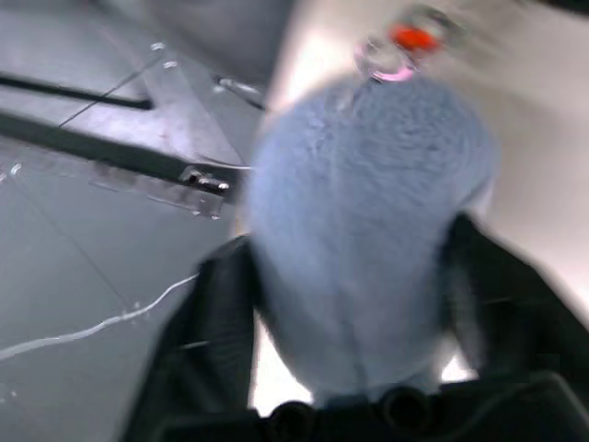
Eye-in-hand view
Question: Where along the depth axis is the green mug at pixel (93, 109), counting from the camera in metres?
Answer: not in the image

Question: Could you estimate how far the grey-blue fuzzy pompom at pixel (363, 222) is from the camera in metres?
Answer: 0.078 m

